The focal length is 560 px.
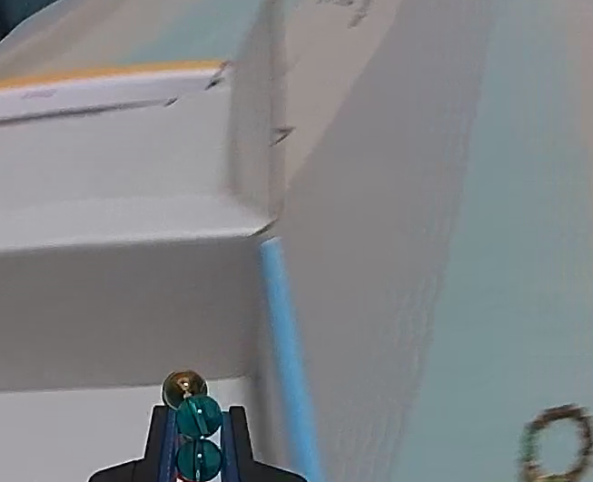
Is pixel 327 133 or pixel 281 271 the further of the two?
pixel 327 133

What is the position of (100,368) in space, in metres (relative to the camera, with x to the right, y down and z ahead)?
(-0.117, 0.076, 0.314)

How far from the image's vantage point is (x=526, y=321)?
1.291 feet

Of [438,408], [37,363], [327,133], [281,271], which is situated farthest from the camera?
[327,133]

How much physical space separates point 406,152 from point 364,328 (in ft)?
0.769

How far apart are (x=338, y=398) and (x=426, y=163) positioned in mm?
285

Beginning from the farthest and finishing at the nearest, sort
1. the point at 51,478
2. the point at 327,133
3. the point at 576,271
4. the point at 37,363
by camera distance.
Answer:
the point at 327,133
the point at 576,271
the point at 37,363
the point at 51,478

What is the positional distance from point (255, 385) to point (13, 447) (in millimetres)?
156

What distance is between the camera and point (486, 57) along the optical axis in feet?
2.424

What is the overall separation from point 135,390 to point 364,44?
0.596 m

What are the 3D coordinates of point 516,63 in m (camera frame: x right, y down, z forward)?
(0.322, -0.257, 0.736)

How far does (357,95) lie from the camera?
637mm

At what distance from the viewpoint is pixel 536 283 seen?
0.425m

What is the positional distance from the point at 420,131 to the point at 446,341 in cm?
28.1

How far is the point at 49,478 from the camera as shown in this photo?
0.910ft

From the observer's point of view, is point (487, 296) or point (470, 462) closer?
point (470, 462)

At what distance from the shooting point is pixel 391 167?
530 mm

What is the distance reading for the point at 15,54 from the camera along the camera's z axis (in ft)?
2.233

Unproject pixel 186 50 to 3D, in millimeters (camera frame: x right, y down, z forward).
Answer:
(-140, -259, 713)

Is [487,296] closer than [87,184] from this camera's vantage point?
Yes

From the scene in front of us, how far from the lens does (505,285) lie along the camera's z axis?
0.421 metres

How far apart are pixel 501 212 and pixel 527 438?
0.230 metres

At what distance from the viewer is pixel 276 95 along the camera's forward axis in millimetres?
261
